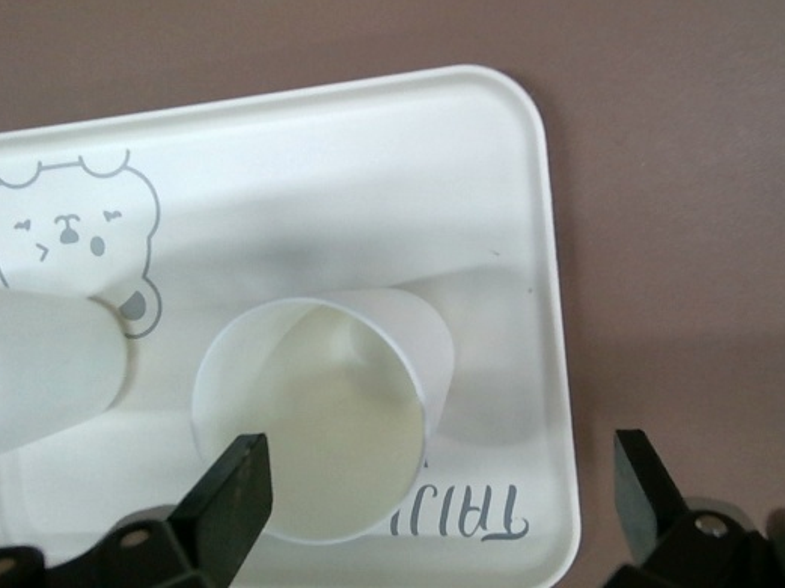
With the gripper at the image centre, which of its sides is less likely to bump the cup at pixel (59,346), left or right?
right
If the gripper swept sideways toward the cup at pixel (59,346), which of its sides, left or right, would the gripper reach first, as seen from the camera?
right
